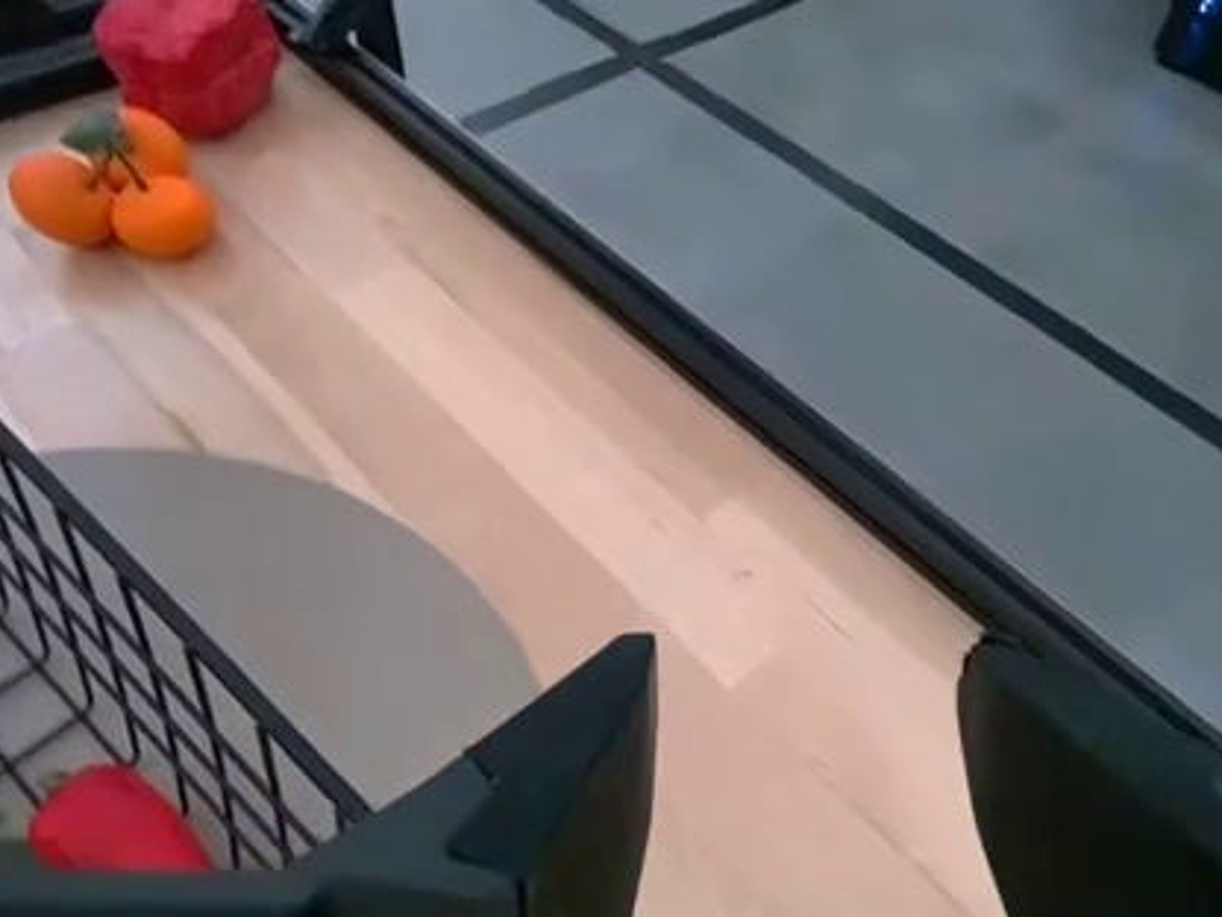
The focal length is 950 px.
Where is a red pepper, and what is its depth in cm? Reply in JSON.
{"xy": [107, 824], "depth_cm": 28.1}
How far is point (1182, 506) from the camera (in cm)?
144.6
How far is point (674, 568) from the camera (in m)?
0.41
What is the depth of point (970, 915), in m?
0.34
